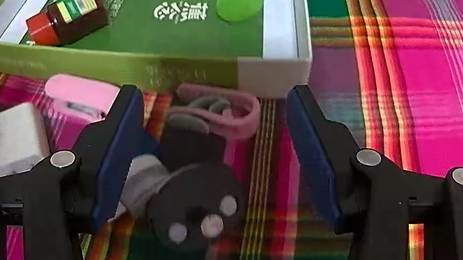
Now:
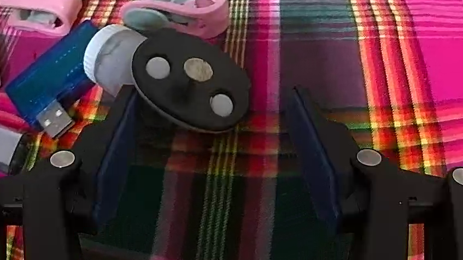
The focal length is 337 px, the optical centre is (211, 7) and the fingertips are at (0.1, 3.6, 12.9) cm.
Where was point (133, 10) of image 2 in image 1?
[175, 115]
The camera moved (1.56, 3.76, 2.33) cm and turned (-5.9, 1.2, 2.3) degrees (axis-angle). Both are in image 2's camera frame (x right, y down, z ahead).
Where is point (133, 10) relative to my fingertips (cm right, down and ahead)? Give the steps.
Same point in image 1: (175, 115)
Lens distortion: too large to triangulate
Depth by eye ≈ 14.7 cm
Right of the camera = (x - centre x) × depth / focal length = (133 - 211) × 14.7 / 337 = -3.4 cm
Down from the camera = (y - centre y) × depth / focal length = (10 - 7) × 14.7 / 337 = 0.1 cm
From the fingertips = (right, down, depth) - fingertips = (-3.4, 0.1, 14.7) - (0.1, 3.6, 12.9) = (-3.5, -3.5, 1.8) cm
Between the fingers? no
